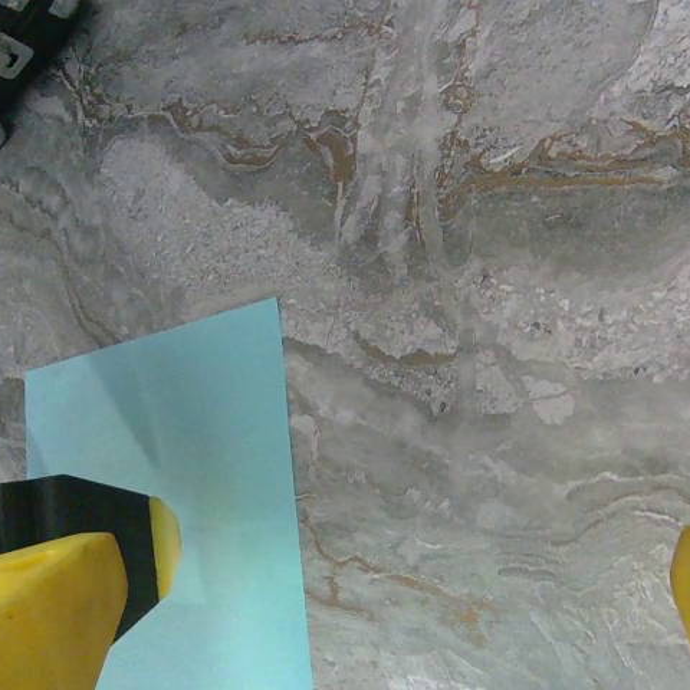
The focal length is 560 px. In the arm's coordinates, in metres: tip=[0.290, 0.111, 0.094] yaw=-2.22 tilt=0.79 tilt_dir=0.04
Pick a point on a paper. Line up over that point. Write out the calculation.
Paper: pixel (176, 416)
Where the gripper would land: (548, 499)
Error right in the image ≈ -0.163 m
Error up in the image ≈ 0.027 m
Image right, in the arm's axes = (cos(yaw), sin(yaw)) = (cos(-2.22), sin(-2.22)) = (-0.605, -0.797)
Image up, in the arm's axes = (-sin(yaw), cos(yaw)) = (0.797, -0.605)
Move = error right × image right + error up × image up = -0.163 × (-0.605, -0.797) + 0.027 × (0.797, -0.605) = (0.120, 0.114) m
New position = tip + move = (0.290, 0.111) + (0.120, 0.114) = (0.410, 0.225) m
Length of the move = √(0.120² + 0.114²) = 0.166 m
Lined up to begin with (within 0.02 m)? 0.166 ≥ 0.02, so no
